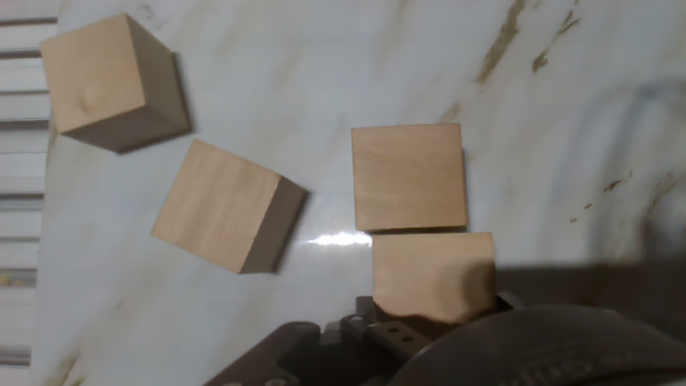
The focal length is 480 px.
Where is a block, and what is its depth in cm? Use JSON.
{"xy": [227, 214], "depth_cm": 22.6}
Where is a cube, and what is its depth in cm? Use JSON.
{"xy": [408, 166], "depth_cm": 21.8}
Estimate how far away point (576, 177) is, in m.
0.26
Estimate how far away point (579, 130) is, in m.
0.26
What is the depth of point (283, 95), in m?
0.28
